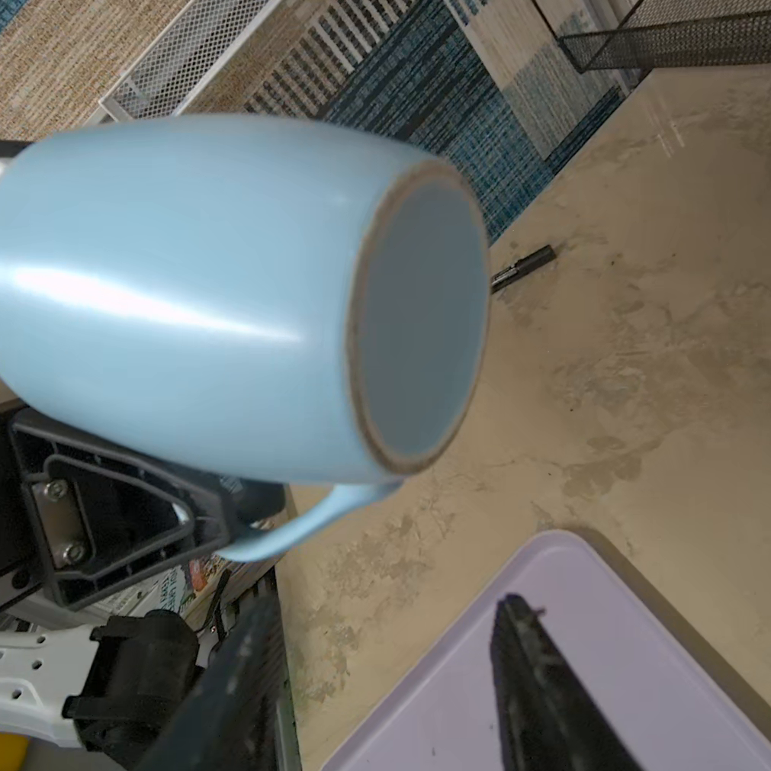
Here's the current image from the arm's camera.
Suppose a robot drags the light blue mug located at (x=225, y=295) a little to the right. Relative to the image, is that away from the centre or toward the centre?
[1] away from the centre
[2] toward the centre
2
Is it false that the light blue mug located at (x=225, y=295) sits left of the photo's centre?
[1] no
[2] yes
1
